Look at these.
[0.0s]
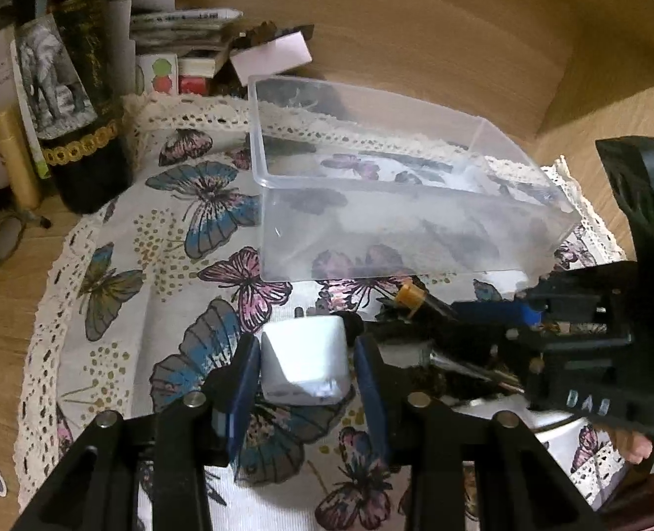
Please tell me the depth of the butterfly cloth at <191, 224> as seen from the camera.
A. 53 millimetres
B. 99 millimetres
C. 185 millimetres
C. 185 millimetres
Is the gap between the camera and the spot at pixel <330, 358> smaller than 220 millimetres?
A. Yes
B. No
A. Yes
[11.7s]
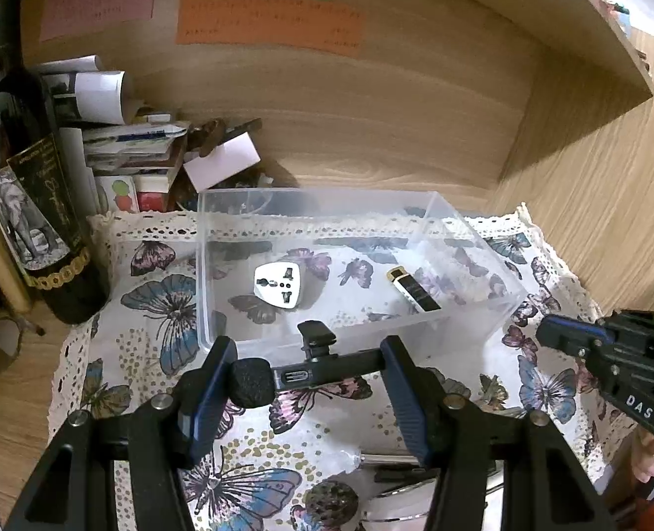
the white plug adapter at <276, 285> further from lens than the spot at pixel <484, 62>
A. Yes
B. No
B. No
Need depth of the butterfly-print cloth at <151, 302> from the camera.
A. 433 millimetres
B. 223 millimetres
B. 223 millimetres
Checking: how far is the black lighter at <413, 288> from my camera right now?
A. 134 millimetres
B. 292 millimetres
B. 292 millimetres
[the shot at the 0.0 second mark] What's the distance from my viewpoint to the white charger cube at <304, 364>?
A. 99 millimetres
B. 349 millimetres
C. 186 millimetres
A. 99 millimetres
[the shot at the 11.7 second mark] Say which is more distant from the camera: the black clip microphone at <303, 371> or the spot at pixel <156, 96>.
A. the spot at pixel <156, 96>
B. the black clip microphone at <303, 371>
A. the spot at pixel <156, 96>
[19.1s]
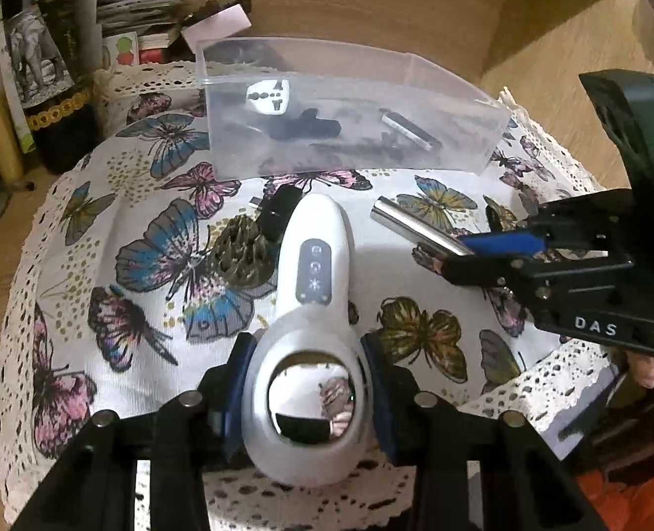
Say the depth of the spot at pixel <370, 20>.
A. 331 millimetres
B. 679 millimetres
A. 331 millimetres
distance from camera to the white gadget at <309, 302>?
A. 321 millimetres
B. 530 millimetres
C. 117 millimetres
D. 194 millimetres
C. 117 millimetres
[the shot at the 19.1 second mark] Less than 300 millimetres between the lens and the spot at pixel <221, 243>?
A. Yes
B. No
A. Yes
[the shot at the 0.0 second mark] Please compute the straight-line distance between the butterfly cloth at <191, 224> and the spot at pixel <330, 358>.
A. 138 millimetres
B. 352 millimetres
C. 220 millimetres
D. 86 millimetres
A. 138 millimetres
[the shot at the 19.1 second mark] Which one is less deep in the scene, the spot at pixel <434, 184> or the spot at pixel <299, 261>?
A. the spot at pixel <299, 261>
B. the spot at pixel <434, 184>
A. the spot at pixel <299, 261>
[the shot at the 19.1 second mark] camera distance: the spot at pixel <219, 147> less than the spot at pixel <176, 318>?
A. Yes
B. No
B. No
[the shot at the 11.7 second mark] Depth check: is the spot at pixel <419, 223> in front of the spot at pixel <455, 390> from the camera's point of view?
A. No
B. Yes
A. No
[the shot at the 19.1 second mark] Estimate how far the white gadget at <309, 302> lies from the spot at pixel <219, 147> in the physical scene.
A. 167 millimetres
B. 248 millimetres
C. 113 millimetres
C. 113 millimetres
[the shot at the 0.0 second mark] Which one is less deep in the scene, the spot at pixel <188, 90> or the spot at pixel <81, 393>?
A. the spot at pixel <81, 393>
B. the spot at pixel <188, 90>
A. the spot at pixel <81, 393>
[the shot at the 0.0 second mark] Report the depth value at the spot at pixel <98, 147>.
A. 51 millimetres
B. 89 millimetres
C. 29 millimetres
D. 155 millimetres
D. 155 millimetres
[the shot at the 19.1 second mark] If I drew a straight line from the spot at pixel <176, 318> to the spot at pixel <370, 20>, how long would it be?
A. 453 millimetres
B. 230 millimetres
A. 453 millimetres
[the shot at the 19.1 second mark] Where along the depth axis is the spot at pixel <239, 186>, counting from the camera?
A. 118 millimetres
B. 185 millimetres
B. 185 millimetres
